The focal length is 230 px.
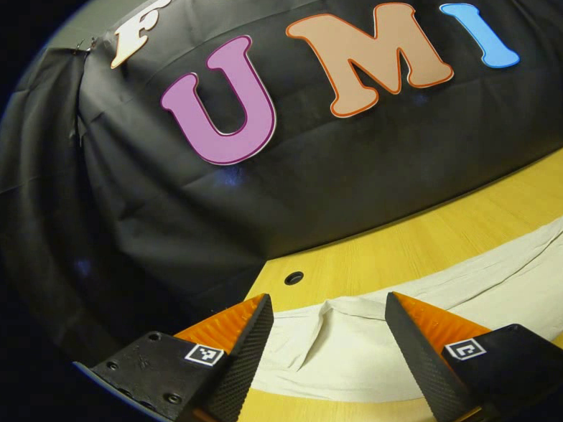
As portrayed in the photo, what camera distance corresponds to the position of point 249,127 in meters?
0.495

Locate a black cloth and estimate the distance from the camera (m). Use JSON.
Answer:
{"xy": [336, 171], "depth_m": 0.519}

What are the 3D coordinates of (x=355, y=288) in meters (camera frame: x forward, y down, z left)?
(0.407, 0.175, -0.137)

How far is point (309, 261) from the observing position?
600 millimetres

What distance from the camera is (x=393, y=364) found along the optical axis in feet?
0.646

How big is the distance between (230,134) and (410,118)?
16.75 inches

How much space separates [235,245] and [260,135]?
1.230 ft

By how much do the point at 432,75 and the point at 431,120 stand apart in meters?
0.133

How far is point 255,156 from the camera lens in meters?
0.532

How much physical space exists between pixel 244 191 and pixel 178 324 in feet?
2.129

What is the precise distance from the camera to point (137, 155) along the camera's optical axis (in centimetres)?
56.1

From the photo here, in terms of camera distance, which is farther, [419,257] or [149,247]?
[149,247]

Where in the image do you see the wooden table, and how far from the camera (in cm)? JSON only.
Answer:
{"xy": [415, 236], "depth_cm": 45.3}

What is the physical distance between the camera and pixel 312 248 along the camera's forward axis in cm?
65.6

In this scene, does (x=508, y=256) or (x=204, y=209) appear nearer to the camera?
(x=508, y=256)

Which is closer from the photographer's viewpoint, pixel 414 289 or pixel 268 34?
pixel 414 289

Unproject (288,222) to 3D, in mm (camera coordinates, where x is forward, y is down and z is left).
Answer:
(615, 36, -17)

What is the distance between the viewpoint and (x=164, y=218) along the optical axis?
2.097 ft

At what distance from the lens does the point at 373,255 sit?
1.572ft
